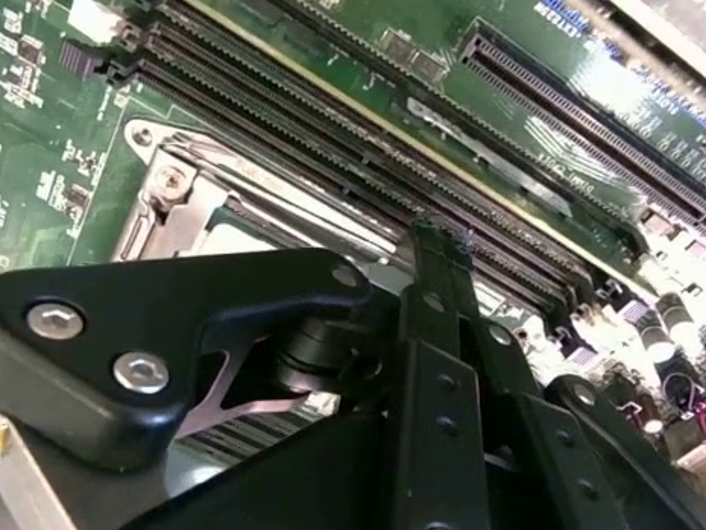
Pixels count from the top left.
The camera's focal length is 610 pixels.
ok so the spot at pixel (x=410, y=11) and the spot at pixel (x=319, y=380), which one is further away from the camera in this shot
Answer in a sentence. Answer: My answer is the spot at pixel (x=410, y=11).
Please compute the straight-line distance between the spot at pixel (x=536, y=438) and the spot at pixel (x=617, y=318). Roughly is fine. Tell me briefly. Answer: Best guess: 4 inches.
From the camera, how far is the spot at pixel (x=582, y=214)? Roughly is fine. Tell me briefly. Answer: Roughly 6 inches.
